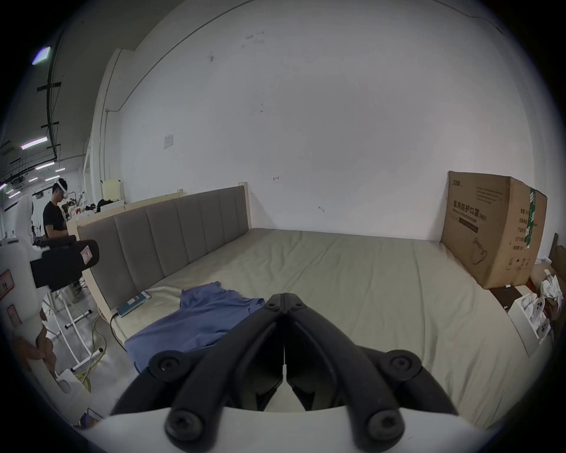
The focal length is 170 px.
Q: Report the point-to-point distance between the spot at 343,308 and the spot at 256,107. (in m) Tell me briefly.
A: Somewhere around 1.380 m.
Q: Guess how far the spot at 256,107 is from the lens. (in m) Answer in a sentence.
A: That's 1.073 m.
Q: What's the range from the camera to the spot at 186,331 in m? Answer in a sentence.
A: It's 0.370 m away.
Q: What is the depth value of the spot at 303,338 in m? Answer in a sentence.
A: That's 0.069 m.
